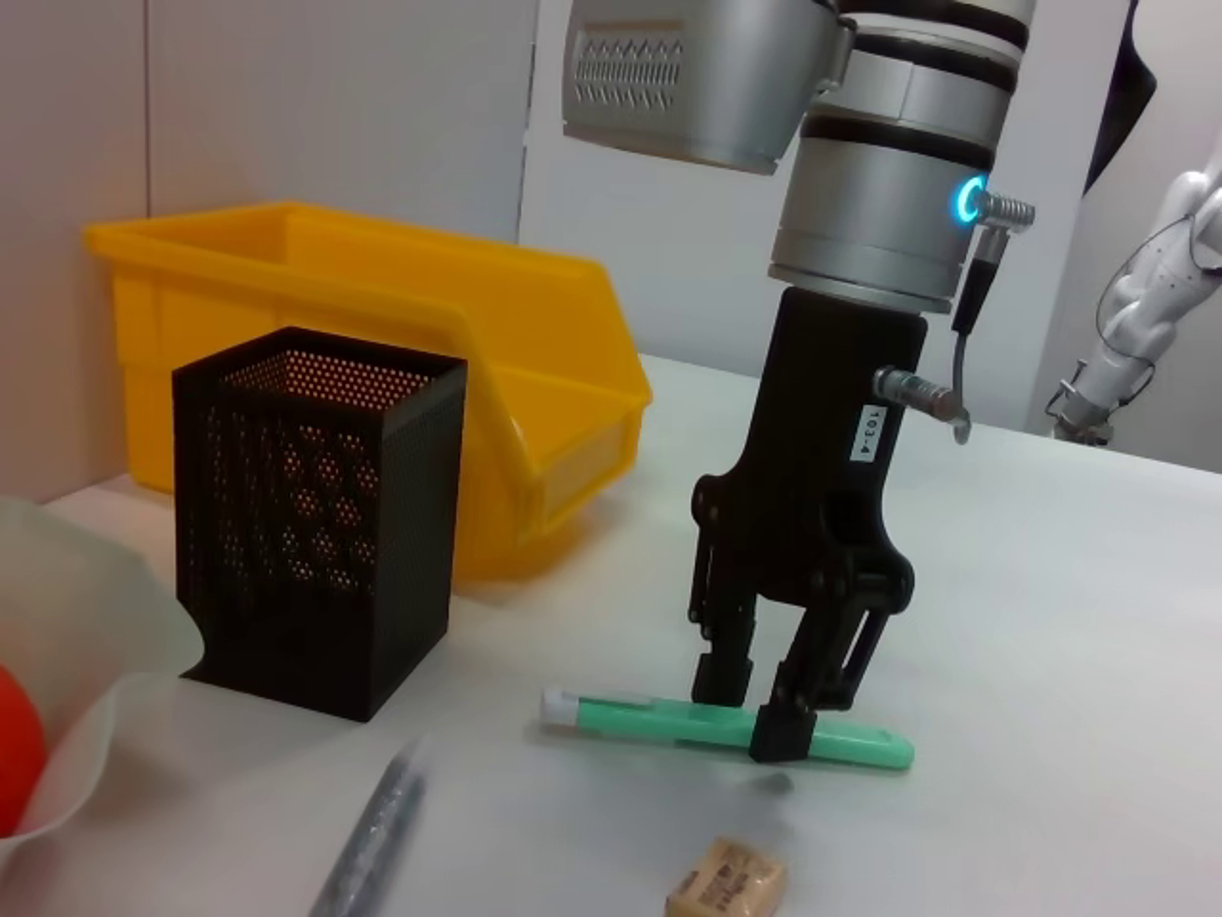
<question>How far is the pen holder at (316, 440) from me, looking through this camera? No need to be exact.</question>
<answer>36 cm.</answer>
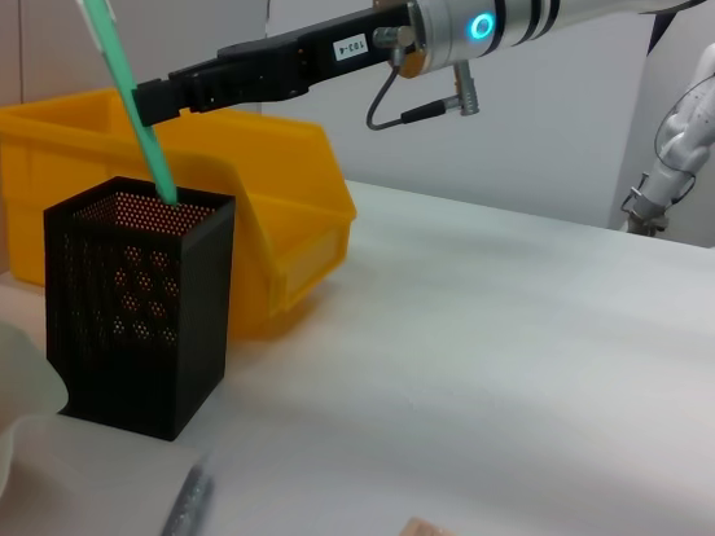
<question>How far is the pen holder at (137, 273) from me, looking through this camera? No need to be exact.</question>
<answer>37 cm.</answer>
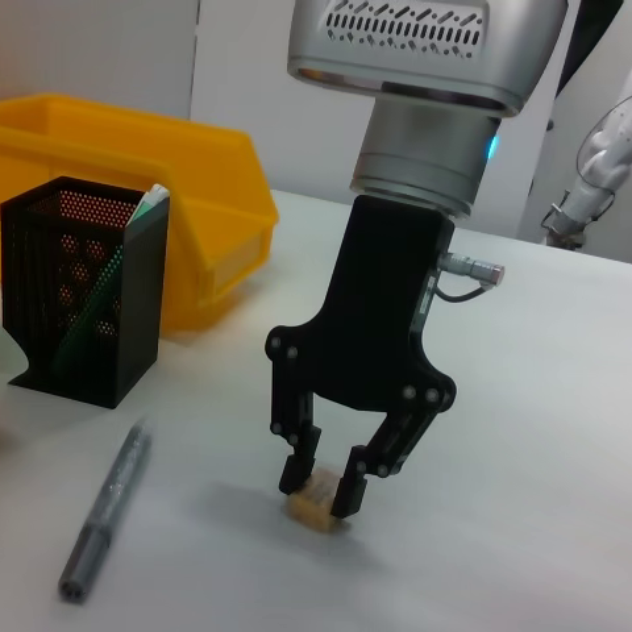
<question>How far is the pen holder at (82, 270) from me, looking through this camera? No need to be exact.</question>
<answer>43 cm.</answer>
